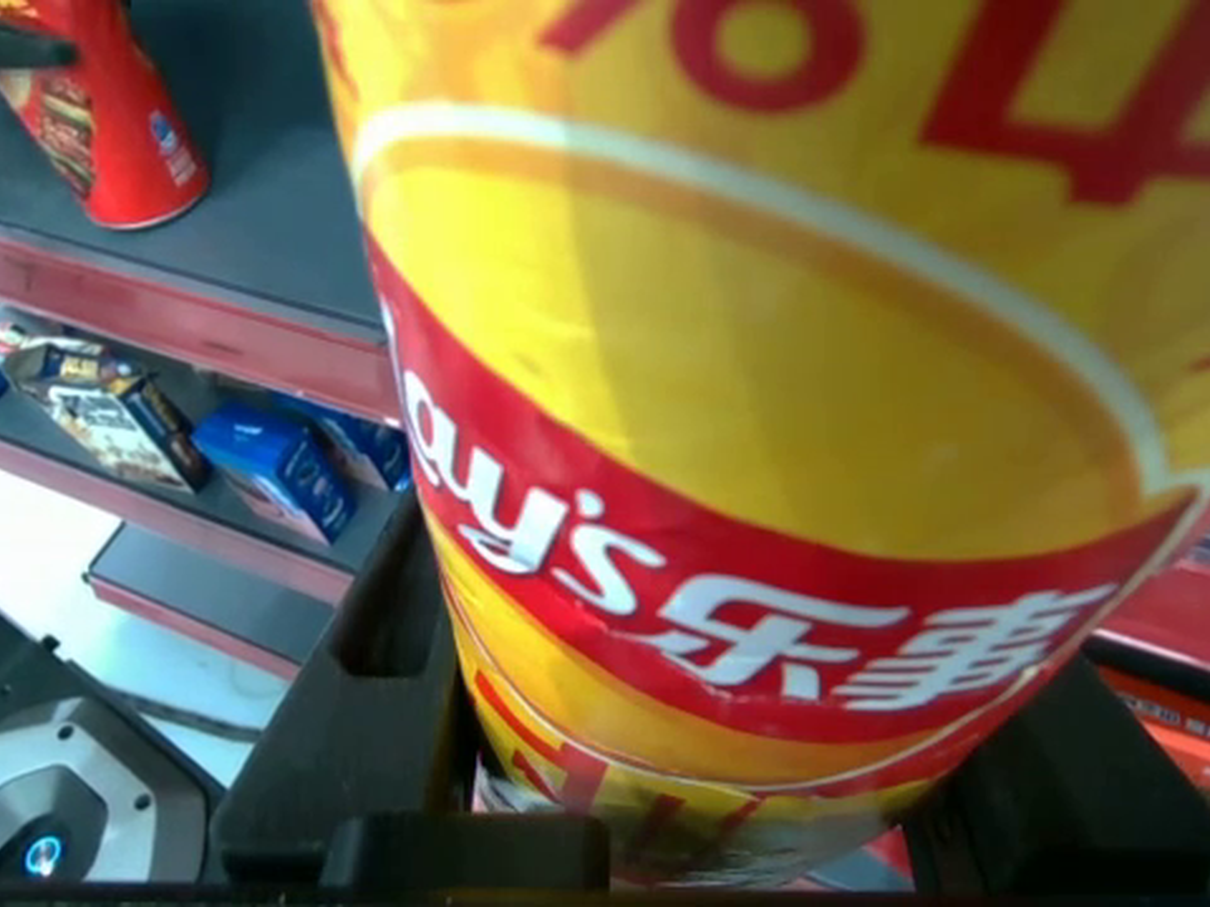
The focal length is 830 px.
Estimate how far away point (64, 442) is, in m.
0.88
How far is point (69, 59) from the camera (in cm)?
35.1
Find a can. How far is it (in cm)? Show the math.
Location: (97, 112)
Opposite edges: (29, 127), (147, 60)
Size in pixels = √((147 - 29)² + (127 - 60)²) = 136 px
True size ≈ 6.2 cm
Distance = focal length · true size / size in pixels = 830 · 6.2 / 136 = 37.8 cm
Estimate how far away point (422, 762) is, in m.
0.08
